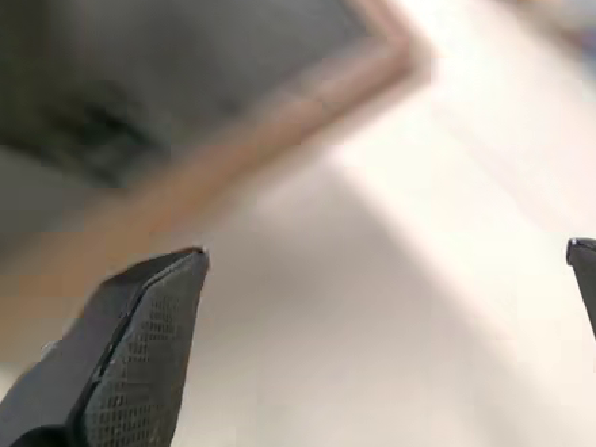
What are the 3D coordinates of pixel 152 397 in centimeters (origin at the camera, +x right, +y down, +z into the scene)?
(-2.0, 2.4, 7.7)

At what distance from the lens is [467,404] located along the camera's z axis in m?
0.190

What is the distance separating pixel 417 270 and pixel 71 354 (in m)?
0.188

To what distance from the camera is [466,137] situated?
296 millimetres

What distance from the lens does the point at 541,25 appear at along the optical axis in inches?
14.18

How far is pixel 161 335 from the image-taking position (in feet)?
0.265

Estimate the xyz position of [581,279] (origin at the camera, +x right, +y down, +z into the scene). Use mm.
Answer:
(53, 11, 97)

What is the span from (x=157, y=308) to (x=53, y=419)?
0.93 inches

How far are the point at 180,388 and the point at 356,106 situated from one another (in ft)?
0.283

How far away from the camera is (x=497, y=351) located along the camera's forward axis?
0.202 m

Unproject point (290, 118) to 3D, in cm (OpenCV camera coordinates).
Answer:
(-0.2, -2.7, 13.8)

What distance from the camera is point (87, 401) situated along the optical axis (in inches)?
2.37

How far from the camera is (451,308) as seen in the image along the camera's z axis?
0.220m

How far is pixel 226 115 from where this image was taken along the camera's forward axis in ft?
0.451

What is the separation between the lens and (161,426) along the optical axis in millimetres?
80

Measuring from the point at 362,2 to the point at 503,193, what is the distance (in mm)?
156
